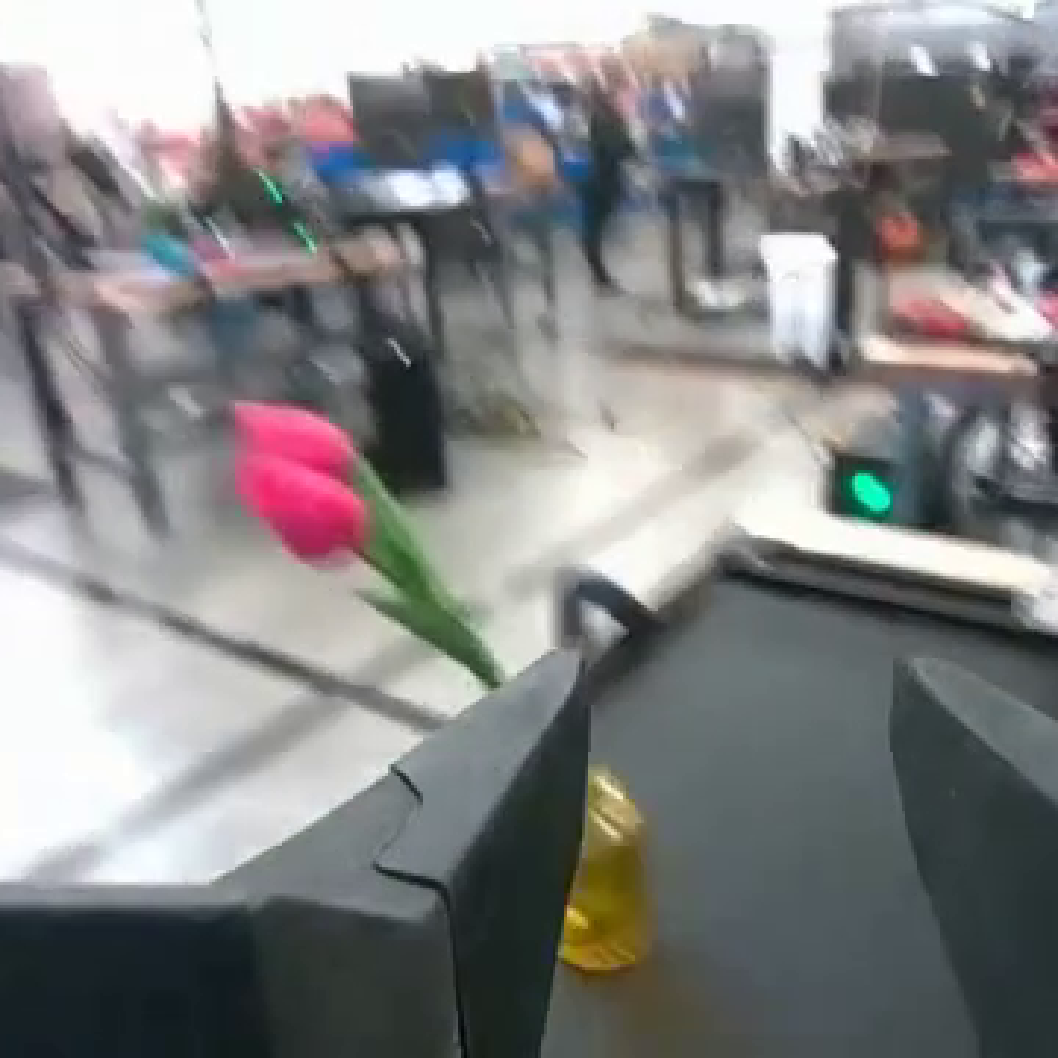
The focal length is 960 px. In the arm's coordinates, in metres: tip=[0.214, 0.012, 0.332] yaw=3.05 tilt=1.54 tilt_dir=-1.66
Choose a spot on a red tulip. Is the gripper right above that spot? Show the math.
Red tulip: at (301, 501)
Spot straight below the gripper: below the image
Error right in the image: about -0.150 m
Error up in the image: about 0.244 m
Image right, in the arm's axes = (cos(yaw), sin(yaw)) = (cos(3.05), sin(3.05)) = (-0.996, 0.091)
Image up, in the arm's axes = (-sin(yaw), cos(yaw)) = (-0.091, -0.996)
Move = error right * image right + error up * image up = -0.150 * (-0.996, 0.091) + 0.244 * (-0.091, -0.996) = (0.127, -0.257) m
Goal = tip + move = (0.214, 0.012) + (0.127, -0.257) = (0.341, -0.245) m
Length of the move = sqrt(0.127^2 + (-0.257)^2) = 0.287 m
Lined up (within 0.02 m)? 0.287 >= 0.02, so no
